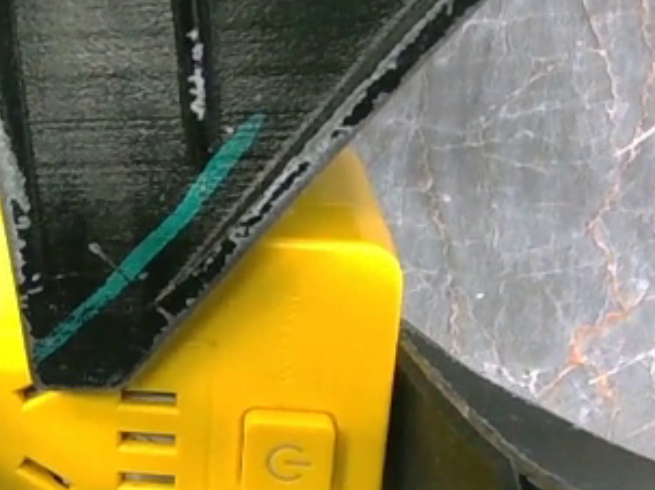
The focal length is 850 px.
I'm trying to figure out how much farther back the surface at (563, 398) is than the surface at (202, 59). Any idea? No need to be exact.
275 mm
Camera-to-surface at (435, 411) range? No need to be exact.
105 mm
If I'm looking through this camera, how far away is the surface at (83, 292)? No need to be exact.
87 mm
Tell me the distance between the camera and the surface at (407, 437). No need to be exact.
116 mm
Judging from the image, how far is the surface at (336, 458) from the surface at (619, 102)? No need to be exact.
270 mm
